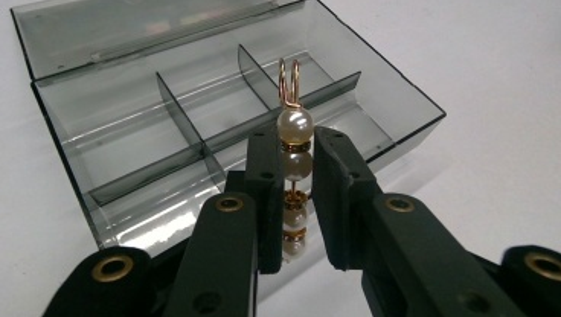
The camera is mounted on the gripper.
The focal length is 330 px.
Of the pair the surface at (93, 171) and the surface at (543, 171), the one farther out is the surface at (543, 171).
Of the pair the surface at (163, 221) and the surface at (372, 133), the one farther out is the surface at (372, 133).
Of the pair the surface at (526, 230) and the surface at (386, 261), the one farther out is the surface at (526, 230).
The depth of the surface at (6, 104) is 202 millimetres.
